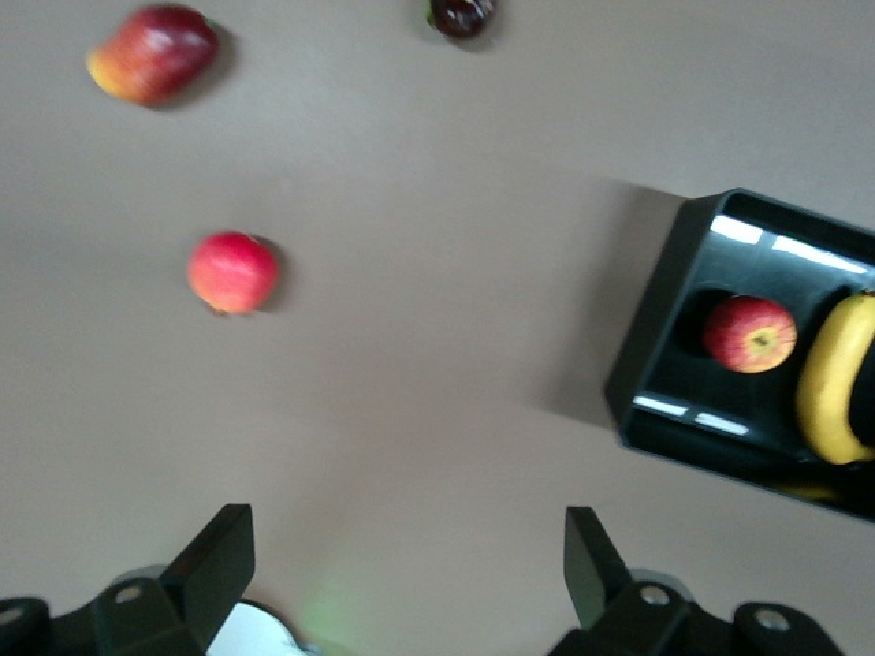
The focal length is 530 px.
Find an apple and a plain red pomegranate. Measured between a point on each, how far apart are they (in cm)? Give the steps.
Apple: pixel (748, 335), depth ≈ 48.4 cm
Plain red pomegranate: pixel (233, 267), depth ≈ 49.8 cm
Gap across the image ≈ 48.3 cm
Depth gap = 49.8 - 48.4 = 1.4 cm
Total distance = √(gap across the image² + depth gap²) = √(48.3² + 1.4²) = 48.3 cm
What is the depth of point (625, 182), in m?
0.52
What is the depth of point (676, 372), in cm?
56.7
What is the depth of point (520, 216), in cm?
53.2
